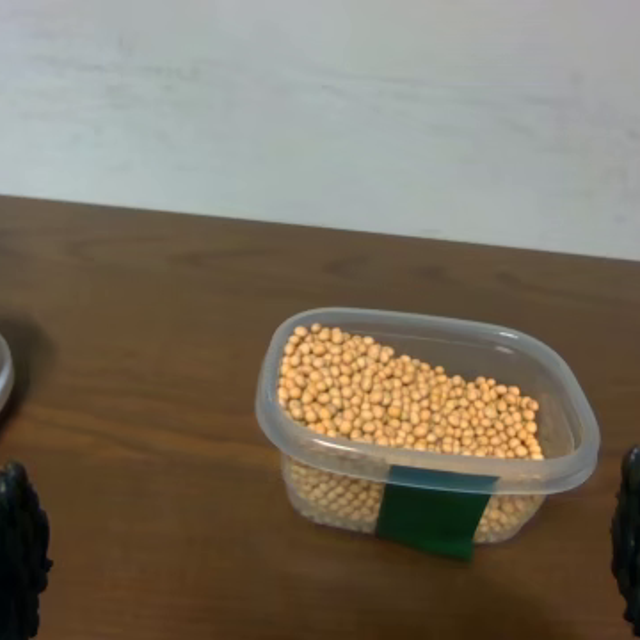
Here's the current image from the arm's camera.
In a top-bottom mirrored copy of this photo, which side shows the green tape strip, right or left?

right

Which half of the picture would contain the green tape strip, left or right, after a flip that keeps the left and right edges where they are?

right

